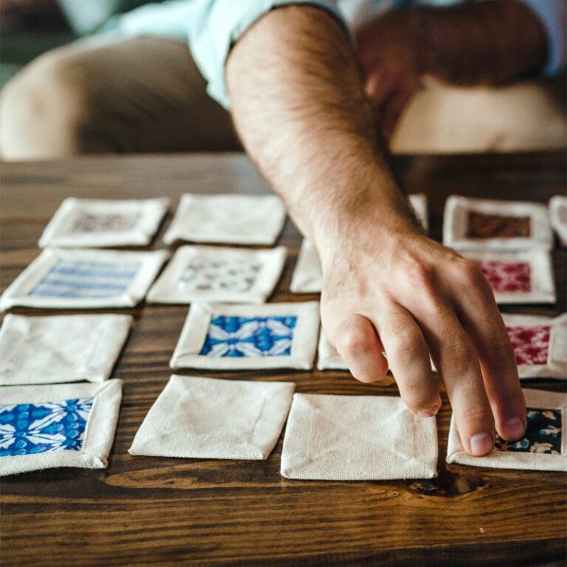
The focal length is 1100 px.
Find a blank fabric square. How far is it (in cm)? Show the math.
Position in the image: (214, 419)
Endpoints: (138, 429), (288, 408)
Size in pixels = sqrt((288 - 138)**2 + (429 - 408)**2) = 151 px
Physical size ~ 7.4 cm
Distance from the camera = focal length * physical size / size in pixels = 1100 * 7.4 / 151 = 53.9 cm
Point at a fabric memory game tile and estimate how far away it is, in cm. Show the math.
Position in the image: (103, 222)
Endpoints: (44, 231), (164, 215)
Size in pixels = sqrt((164 - 44)**2 + (231 - 215)**2) = 121 px
Physical size ~ 8.3 cm
Distance from the camera = focal length * physical size / size in pixels = 1100 * 8.3 / 121 = 75.5 cm
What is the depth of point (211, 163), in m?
0.844
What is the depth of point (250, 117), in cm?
72.8
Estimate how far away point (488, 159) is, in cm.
82.3
